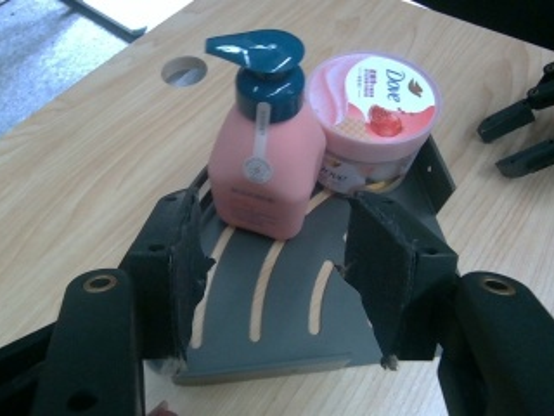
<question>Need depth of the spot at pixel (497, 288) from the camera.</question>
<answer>73 millimetres</answer>
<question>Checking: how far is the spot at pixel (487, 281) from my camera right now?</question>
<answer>74 millimetres</answer>
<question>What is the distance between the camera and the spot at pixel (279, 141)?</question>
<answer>212 millimetres</answer>
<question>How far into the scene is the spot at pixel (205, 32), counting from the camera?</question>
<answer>434 millimetres</answer>
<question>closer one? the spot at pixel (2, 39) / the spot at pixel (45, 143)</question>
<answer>the spot at pixel (45, 143)</answer>
